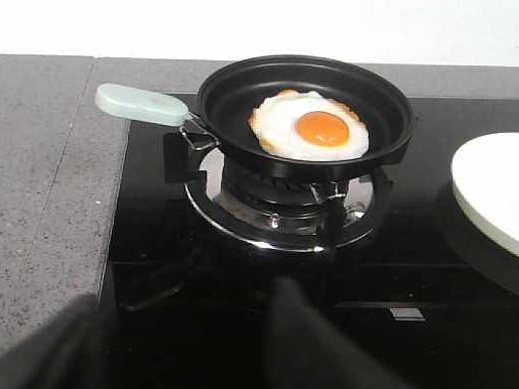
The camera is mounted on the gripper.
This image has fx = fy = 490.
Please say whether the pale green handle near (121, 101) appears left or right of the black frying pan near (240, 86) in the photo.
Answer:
left
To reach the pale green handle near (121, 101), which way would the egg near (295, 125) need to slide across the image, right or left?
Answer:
left
